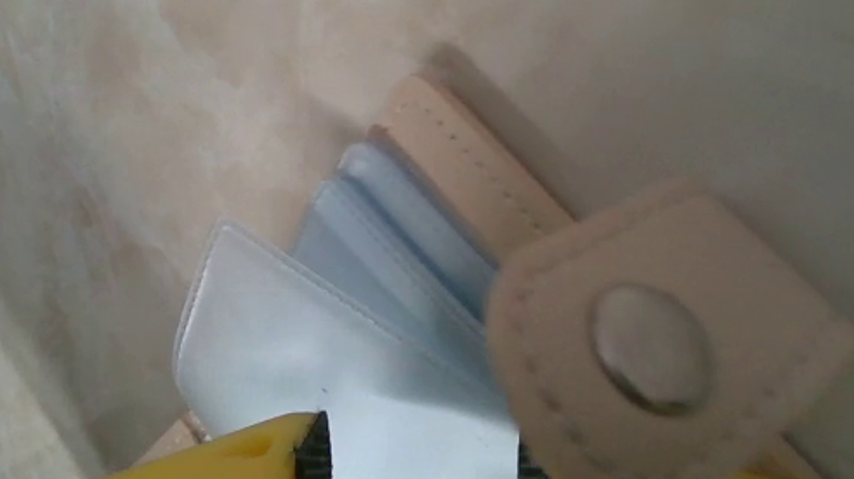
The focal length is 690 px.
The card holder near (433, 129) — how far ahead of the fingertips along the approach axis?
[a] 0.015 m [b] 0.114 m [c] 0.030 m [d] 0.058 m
[c] 0.030 m
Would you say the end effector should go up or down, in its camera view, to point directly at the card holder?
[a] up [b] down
[a] up
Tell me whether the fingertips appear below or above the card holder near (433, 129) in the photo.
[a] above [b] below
[b] below
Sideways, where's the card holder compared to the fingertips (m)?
0.001 m to the right
